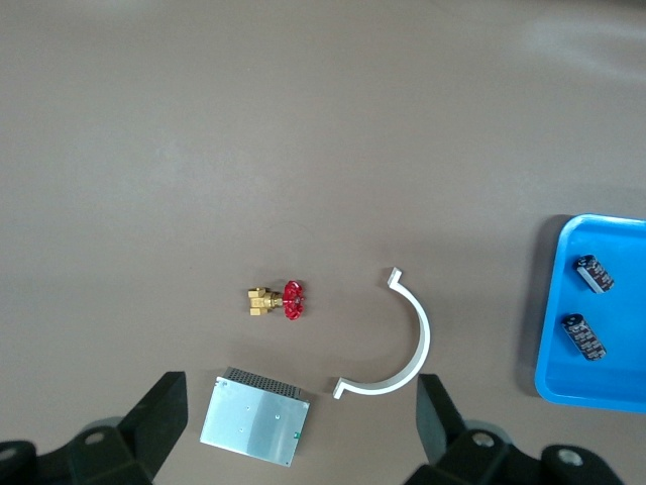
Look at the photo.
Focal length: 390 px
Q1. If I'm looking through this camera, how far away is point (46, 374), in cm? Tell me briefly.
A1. Estimated at 55.8 centimeters.

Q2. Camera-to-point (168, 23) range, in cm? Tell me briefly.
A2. Approximately 51.4 centimeters.

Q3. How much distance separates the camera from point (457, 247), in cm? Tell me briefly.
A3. 54.3 centimeters from the camera.

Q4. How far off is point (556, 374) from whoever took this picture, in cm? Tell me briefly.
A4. 55.6 centimeters.

